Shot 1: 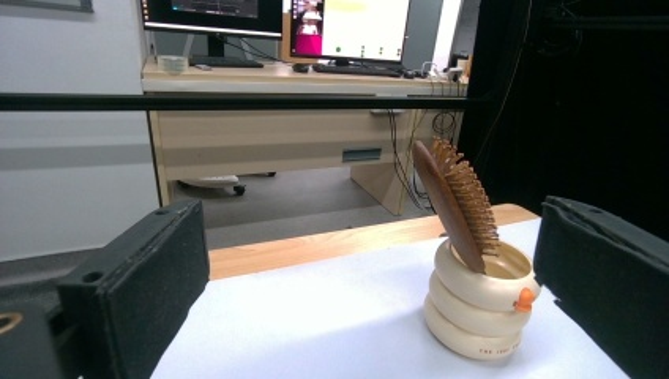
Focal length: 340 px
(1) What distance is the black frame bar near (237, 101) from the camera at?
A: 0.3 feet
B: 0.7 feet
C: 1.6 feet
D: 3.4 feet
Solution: D
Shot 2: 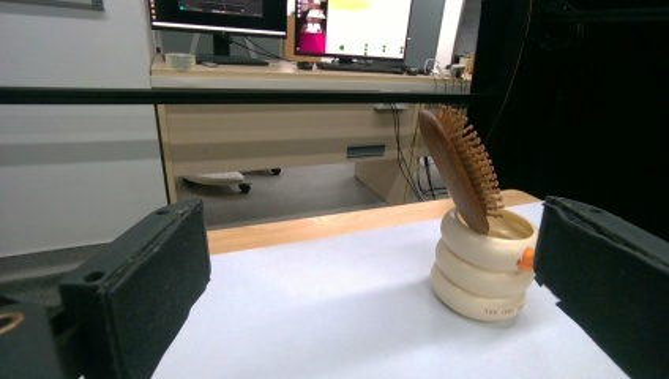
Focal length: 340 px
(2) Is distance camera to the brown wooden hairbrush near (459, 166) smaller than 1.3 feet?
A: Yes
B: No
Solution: A
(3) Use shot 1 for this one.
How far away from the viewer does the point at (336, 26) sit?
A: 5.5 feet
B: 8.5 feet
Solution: A
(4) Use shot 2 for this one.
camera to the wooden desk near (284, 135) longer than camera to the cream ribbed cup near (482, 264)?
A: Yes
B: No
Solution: A
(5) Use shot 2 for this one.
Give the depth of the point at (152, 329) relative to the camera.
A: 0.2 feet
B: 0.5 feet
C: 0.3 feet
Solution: A
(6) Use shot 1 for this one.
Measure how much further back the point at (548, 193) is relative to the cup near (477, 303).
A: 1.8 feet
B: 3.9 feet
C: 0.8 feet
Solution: B
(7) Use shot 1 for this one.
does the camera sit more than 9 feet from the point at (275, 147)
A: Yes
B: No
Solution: B
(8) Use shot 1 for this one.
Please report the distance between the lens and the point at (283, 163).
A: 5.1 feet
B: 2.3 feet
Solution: A
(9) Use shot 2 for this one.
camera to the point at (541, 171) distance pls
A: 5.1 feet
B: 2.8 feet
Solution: A
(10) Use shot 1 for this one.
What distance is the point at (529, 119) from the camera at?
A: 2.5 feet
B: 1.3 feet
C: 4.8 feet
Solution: C
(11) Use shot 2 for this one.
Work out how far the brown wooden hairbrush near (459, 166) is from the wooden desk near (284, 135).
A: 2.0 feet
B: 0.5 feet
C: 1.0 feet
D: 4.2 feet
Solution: D
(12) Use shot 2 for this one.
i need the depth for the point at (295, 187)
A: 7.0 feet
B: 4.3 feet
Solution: A
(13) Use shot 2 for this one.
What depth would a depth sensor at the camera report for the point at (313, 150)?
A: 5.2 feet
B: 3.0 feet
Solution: A
